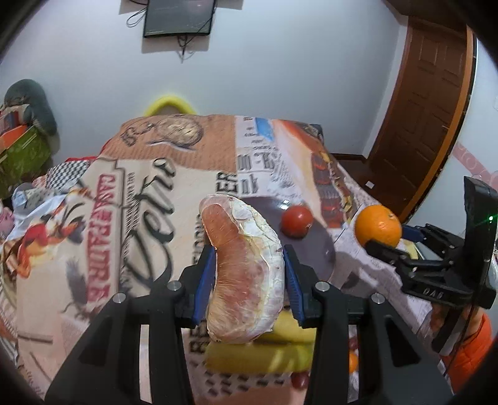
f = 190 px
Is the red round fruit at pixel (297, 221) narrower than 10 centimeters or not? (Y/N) Y.
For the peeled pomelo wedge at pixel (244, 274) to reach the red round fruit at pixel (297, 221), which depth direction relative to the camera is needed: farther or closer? Farther.
